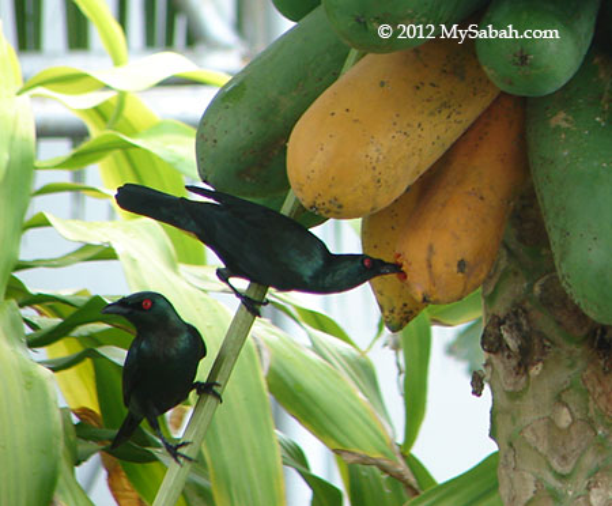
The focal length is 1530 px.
The real width of the papaya fruit skin @ (385, 127) is roughly 3 inches.
A straight line from the bird perched on stem @ (257, 244) to the papaya @ (467, 206) would be 6 inches long.
The maximum extent of the bird perched on stem @ (257, 244) is roughly 8 inches.
